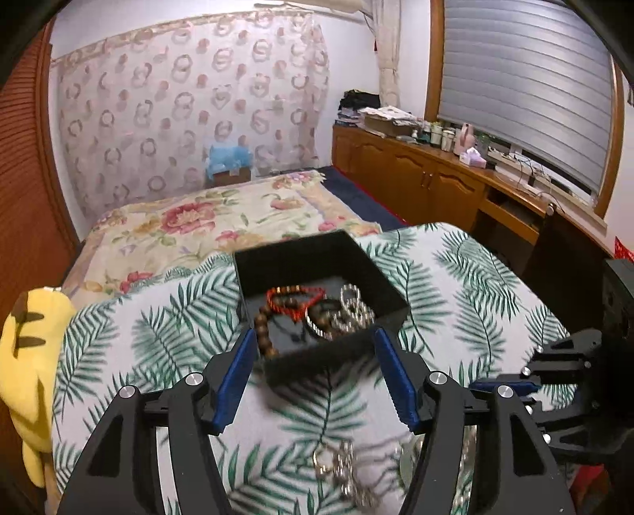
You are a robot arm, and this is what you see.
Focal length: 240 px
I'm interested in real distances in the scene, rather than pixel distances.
How distant is pixel (214,146) from pixel (470,154)?
Answer:
About 1.83 m.
What's nearer the camera in this picture, pixel (220,256) or pixel (470,154)?
Answer:
Pixel (220,256).
i need the depth for pixel (144,125)
Answer:
About 1.24 m.
For the log: distance between pixel (220,256) and pixel (443,146)?
Answer:
About 1.60 m.
Compute the norm of the vector from pixel (173,145) to pixel (144,125).
Answer:
About 0.31 m.
